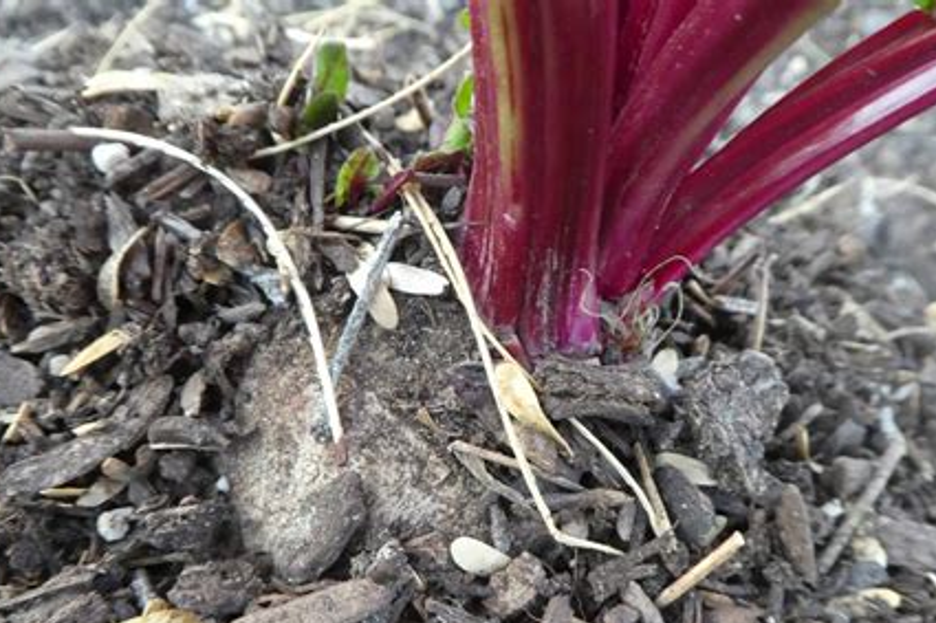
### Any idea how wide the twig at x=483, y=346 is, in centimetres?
around 0.3 centimeters

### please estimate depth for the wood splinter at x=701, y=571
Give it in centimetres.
around 22.8 centimeters

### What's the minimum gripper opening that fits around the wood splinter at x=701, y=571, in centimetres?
around 0.2 centimeters

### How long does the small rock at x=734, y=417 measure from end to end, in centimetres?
around 2.1 centimeters

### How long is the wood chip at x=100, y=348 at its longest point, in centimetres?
around 1.3 centimeters

